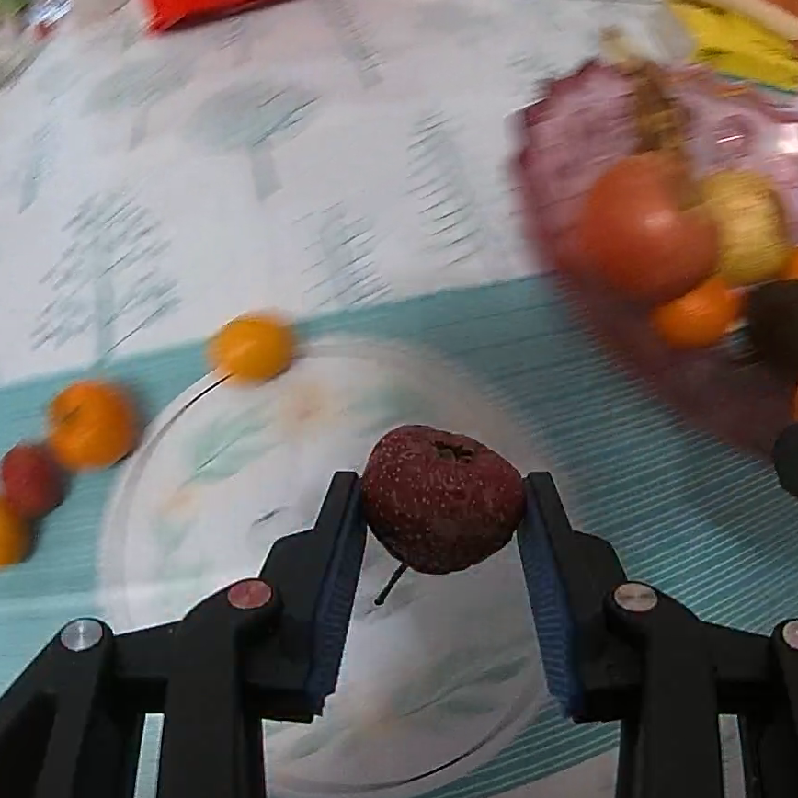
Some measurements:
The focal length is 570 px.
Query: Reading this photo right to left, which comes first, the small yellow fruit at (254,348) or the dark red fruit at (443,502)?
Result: The dark red fruit.
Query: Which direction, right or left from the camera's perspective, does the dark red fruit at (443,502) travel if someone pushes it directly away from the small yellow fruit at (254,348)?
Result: Right.
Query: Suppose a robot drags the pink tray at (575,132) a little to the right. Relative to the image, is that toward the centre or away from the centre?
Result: Away from the centre.
